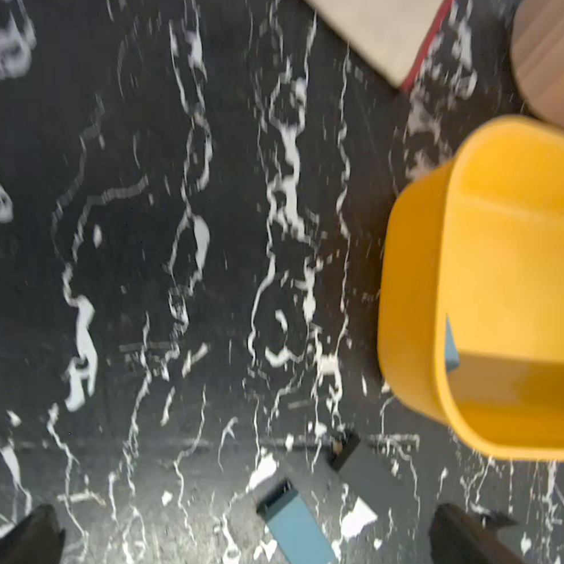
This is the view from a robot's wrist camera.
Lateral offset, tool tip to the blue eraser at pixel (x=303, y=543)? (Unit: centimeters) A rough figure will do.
Right 3 cm

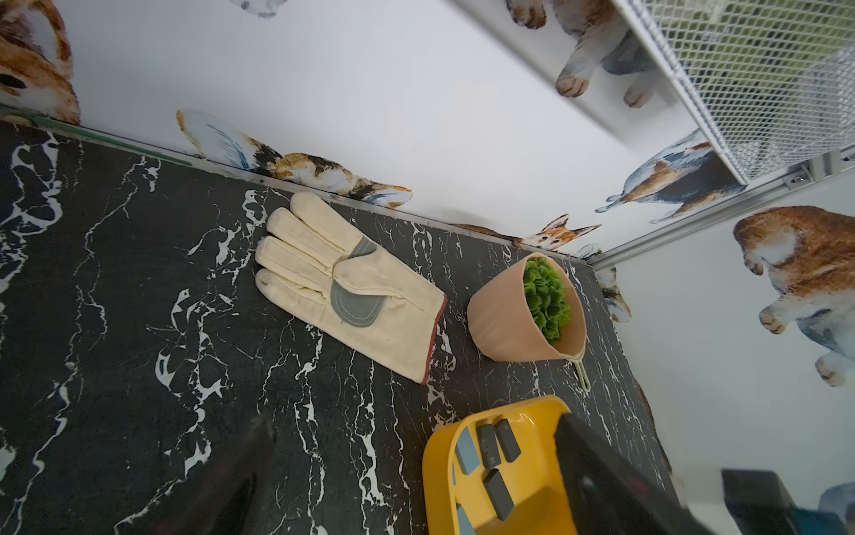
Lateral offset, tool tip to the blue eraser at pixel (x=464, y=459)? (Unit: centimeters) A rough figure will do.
Right 6 cm

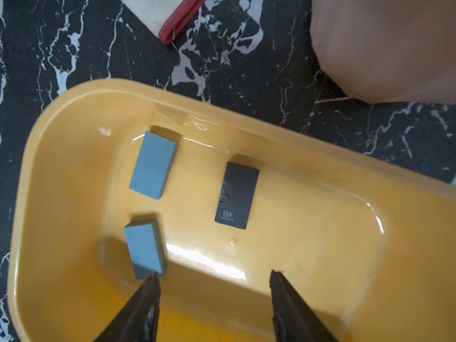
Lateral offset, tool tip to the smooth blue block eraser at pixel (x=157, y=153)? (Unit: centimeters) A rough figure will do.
Left 5 cm

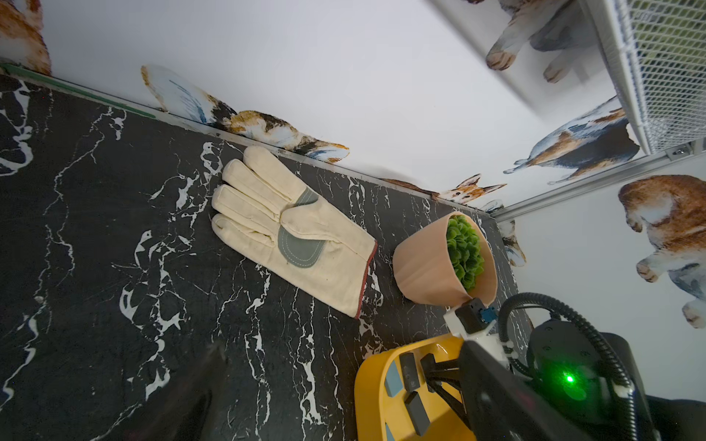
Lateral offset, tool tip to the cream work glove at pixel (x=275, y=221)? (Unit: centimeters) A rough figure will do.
Left 9 cm

